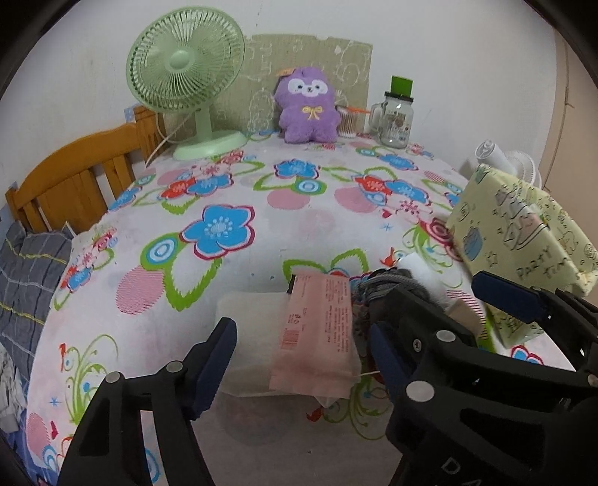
How wide should I open the fingers to get around the pink tissue pack at (316,358)? [inches] Digits only. Answer: 1.6
Depth reading at the pink tissue pack at (316,358)? [inches] Digits only. Answer: 4.3
